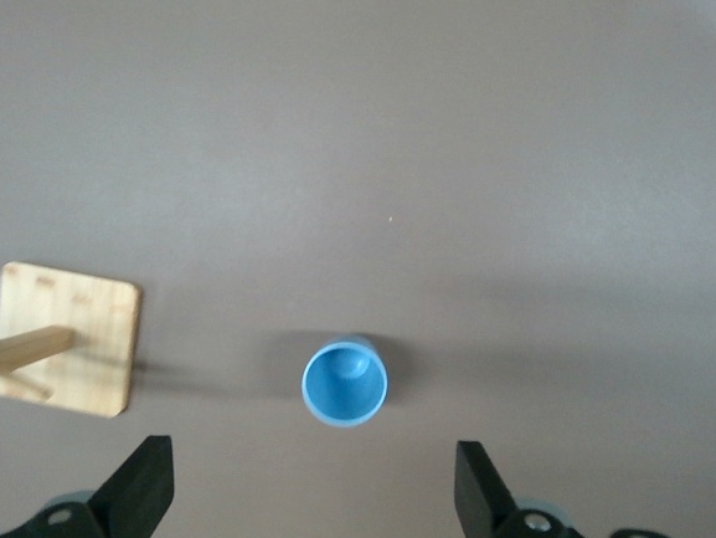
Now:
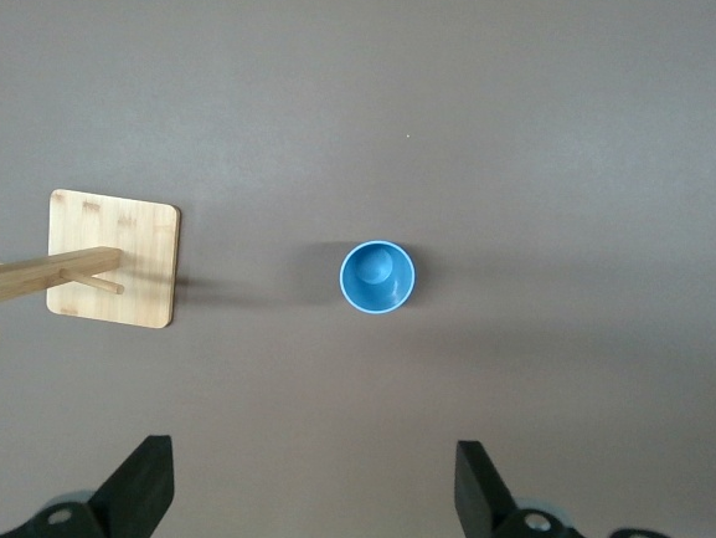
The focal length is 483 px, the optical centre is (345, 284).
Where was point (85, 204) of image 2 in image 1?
[38, 279]
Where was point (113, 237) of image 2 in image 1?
[67, 316]
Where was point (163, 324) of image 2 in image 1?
[115, 413]
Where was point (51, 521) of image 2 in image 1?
on the gripper
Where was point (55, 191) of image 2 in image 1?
[7, 264]
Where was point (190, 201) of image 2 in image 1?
[152, 280]
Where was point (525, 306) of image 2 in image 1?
[518, 408]
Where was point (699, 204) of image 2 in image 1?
[715, 302]
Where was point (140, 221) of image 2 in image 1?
[97, 300]
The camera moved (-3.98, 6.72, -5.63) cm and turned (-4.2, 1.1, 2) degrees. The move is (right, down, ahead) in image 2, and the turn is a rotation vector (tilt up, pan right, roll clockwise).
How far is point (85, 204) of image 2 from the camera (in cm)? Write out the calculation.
Match in image 1: (38, 279)
Lens distortion: small
Without the rotation = (38, 279) rotated by (4.2, -1.1, -2) degrees = (23, 254)
Parallax in x = 23 - 85 = -62 px
Pixels from centre = 23 - 345 = -322 px
Depth = (focal length * move right - pixels from centre * move ahead) / parallax = (483 * (-3.98) - (-322) * (-5.63)) / (-62) = (-1922.34 - 1812.86) / (-62) = -3735.2 / (-62) = 60.2 cm
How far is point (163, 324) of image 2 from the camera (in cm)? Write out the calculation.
Match in image 1: (115, 413)
Lens distortion: small
Without the rotation = (115, 413) rotated by (4.2, -1.1, -2) degrees = (112, 385)
Parallax in y = 385 - 324 = 61 px
Pixels from centre = 385 - 284 = 101 px
Depth = (focal length * move down - pixels from centre * move ahead) / parallax = (483 * 6.72 - 101 * (-5.63)) / 61 = (3245.76 - (-568.63)) / 61 = 3814.39 / 61 = 62.5 cm
